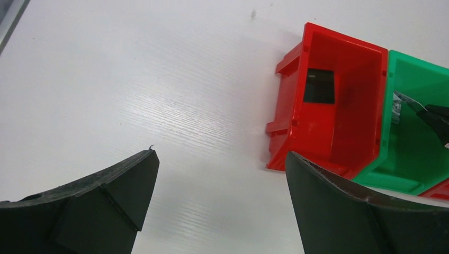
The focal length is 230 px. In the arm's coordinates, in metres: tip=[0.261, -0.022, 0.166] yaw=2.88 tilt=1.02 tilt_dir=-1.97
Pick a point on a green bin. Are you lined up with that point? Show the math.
Green bin: pixel (413, 169)
Where the gripper would land if lowered vertically: (199, 155)
Offset right in the picture ≈ 0.322 m
Offset up in the picture ≈ -0.021 m
Picture right, in the arm's axes = (cos(yaw), sin(yaw)) = (cos(2.88), sin(2.88)) = (-0.966, 0.259)
Picture up, in the arm's axes = (-sin(yaw), cos(yaw)) = (-0.259, -0.966)
Move = offset right · picture right + offset up · picture up = 0.322 · (-0.966, 0.259) + (-0.021) · (-0.259, -0.966) = (-0.306, 0.104) m
Goal = tip + move = (0.261, -0.022) + (-0.306, 0.104) = (-0.045, 0.082) m
Distance to move = √((-0.306)² + 0.104²) = 0.323 m
Lined up (within 0.02 m)? 0.323 ≥ 0.02, so no
